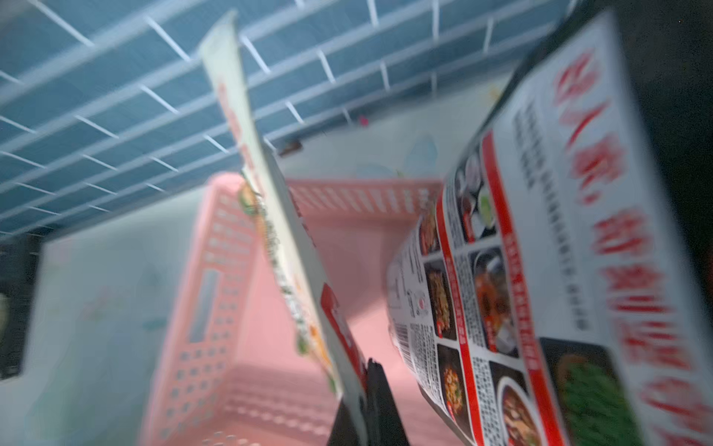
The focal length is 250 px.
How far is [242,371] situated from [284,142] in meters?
0.293

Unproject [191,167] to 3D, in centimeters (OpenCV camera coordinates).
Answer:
(-26.2, -9.3, 38.8)

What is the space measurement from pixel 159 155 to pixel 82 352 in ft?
0.945

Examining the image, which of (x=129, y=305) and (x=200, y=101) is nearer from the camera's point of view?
(x=200, y=101)

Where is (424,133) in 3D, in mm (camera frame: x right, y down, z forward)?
(82, -116, 318)

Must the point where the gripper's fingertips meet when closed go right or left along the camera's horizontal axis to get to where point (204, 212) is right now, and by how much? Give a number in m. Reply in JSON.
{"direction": "left", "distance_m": 0.161}

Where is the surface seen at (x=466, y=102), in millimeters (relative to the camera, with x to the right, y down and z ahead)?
(134, -150, 315)

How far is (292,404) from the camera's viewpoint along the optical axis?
0.269 meters

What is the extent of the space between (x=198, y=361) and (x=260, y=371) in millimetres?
66

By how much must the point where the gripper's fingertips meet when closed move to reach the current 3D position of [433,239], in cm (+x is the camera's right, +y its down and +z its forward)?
(4.1, -4.6, 4.5)

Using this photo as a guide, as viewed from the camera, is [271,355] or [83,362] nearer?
[271,355]

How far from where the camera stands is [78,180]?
0.372m

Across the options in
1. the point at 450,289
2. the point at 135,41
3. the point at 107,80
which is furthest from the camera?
the point at 107,80

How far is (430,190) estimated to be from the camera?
21.9 cm

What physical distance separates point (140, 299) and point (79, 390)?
13.5 cm

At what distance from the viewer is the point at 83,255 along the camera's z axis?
420 millimetres

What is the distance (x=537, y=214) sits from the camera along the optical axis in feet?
0.229

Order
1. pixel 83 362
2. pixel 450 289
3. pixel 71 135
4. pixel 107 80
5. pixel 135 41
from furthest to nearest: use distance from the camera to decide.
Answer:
pixel 83 362 → pixel 71 135 → pixel 107 80 → pixel 135 41 → pixel 450 289

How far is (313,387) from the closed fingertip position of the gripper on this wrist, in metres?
0.209

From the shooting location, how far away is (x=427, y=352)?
0.155 m

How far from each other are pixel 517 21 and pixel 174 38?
0.361 metres

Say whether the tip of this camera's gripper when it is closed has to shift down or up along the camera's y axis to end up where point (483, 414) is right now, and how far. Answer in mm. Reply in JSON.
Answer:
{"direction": "down", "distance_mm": 23}

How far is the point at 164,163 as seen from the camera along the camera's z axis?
374 millimetres

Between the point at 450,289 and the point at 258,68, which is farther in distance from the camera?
the point at 258,68

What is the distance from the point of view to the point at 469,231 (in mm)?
106

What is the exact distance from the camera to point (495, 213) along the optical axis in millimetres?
88

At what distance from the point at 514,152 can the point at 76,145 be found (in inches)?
18.94
